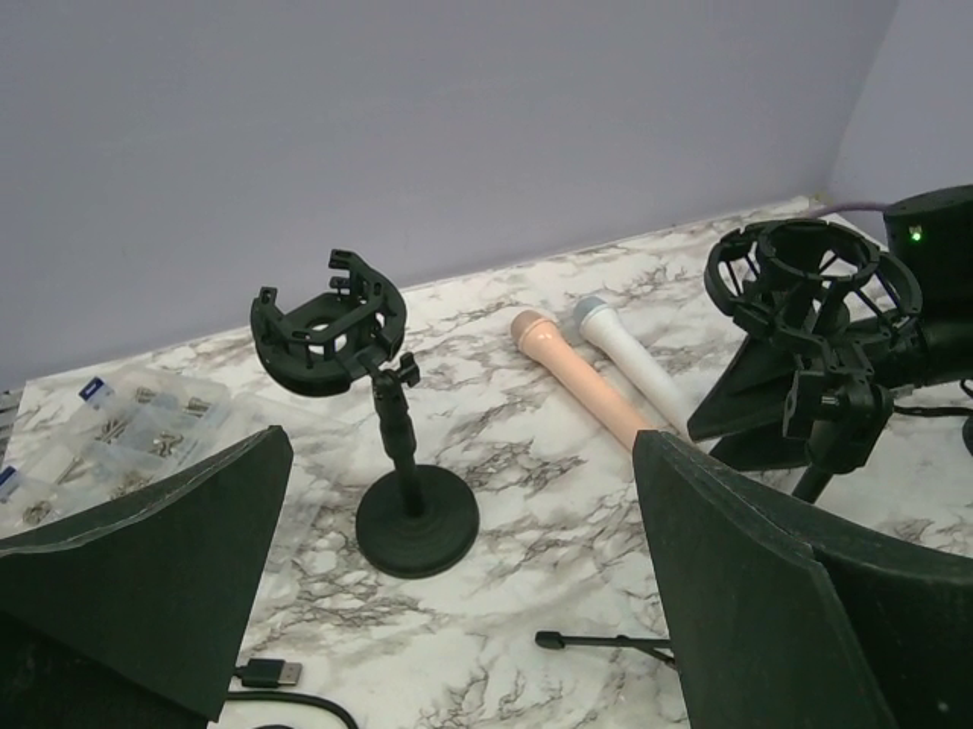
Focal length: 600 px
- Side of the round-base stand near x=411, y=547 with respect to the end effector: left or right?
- Left for the round-base stand near x=411, y=547.
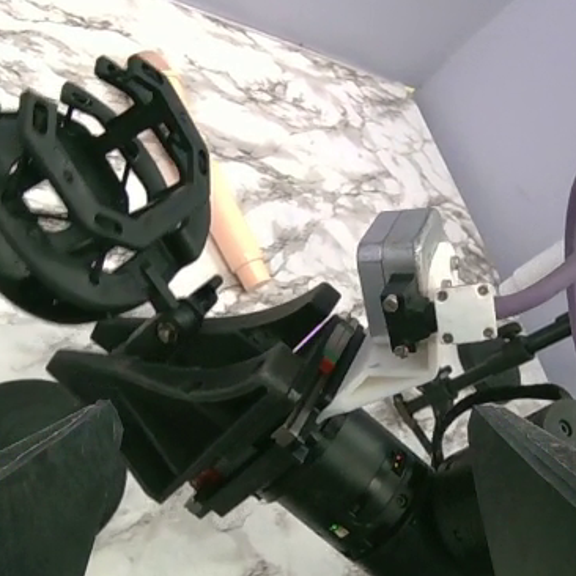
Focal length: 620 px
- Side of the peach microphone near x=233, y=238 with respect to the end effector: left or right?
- Left for the peach microphone near x=233, y=238.
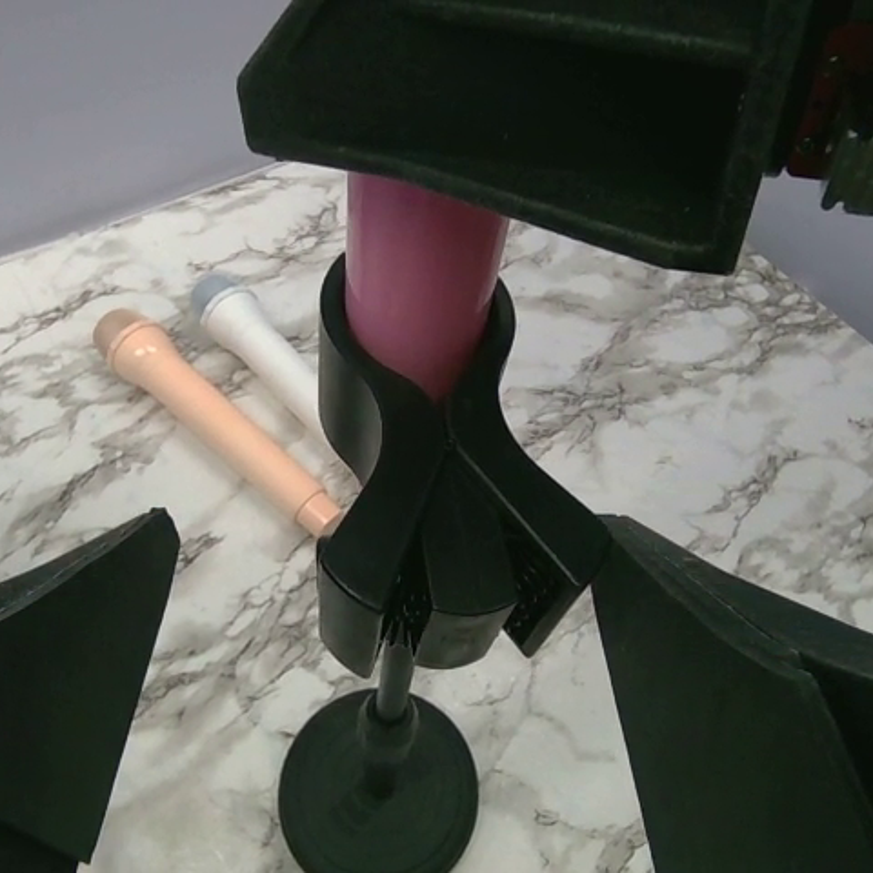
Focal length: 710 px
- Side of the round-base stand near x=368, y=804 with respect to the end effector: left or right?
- Left for the round-base stand near x=368, y=804.
